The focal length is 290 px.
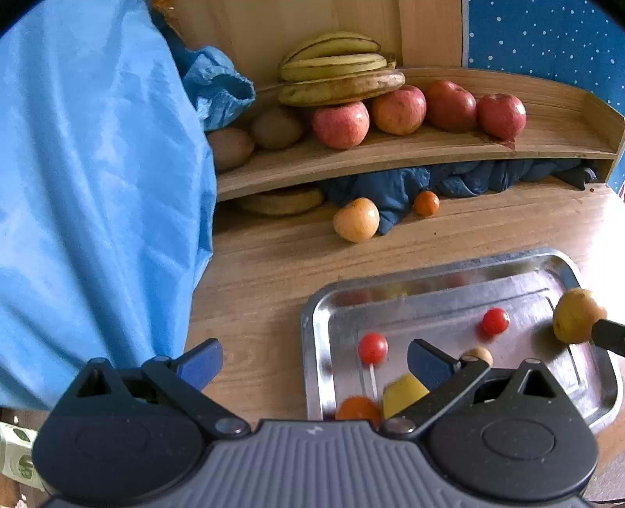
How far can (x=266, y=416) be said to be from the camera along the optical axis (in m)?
0.21

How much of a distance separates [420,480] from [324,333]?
8.21 inches

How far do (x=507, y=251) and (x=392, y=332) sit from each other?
0.16 m

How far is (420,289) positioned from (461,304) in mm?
43

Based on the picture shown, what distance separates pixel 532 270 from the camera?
0.24m

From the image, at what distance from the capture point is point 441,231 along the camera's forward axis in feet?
0.97

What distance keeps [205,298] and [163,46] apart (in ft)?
0.94

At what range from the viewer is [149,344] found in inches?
8.20

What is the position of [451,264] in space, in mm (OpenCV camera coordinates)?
(129, -6, 253)

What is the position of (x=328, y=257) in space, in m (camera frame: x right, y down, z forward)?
(0.013, -0.013, 0.300)

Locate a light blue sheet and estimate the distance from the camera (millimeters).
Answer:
(90, 195), 142 millimeters

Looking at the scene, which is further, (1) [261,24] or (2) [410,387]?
(1) [261,24]

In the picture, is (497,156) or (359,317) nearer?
(359,317)

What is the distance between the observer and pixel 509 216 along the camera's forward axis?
0.965 ft

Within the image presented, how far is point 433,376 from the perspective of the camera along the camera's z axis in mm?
107

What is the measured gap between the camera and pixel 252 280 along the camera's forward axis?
11.66 inches

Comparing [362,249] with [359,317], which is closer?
[359,317]

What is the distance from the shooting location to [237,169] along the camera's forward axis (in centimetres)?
31.1
